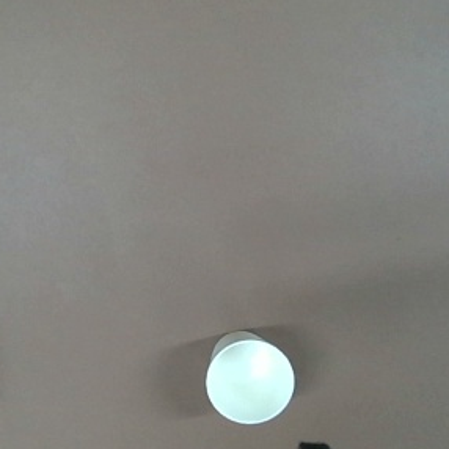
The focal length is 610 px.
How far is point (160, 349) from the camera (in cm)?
62.4
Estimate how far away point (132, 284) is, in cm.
62.0
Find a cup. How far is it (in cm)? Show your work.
Position in the image: (250, 375)
Edges: (210, 366), (292, 393)
Span in the image = √((292 − 210)² + (393 − 366)²) = 86 px
Physical span ≈ 7.5 cm
Depth = focal length × physical span ÷ span in the image = 610 × 7.5 ÷ 86 = 53.2 cm
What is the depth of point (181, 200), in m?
0.612
